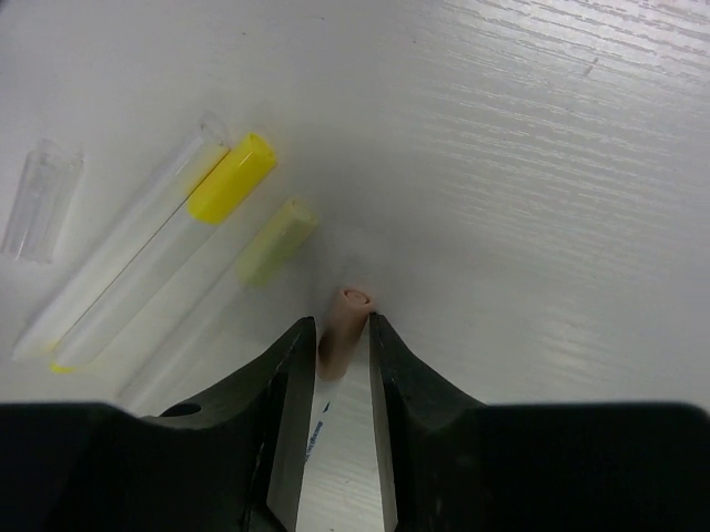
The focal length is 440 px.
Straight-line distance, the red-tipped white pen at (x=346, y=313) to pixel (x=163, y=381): 8.1 cm.
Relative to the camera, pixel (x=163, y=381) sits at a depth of 16.9 cm.
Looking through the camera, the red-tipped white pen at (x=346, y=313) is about 14.5 cm away.
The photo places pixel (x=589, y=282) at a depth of 13.5 cm.
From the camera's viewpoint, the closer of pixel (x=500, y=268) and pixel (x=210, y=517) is pixel (x=210, y=517).
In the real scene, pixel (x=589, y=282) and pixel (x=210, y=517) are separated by 12.3 cm, point to point.
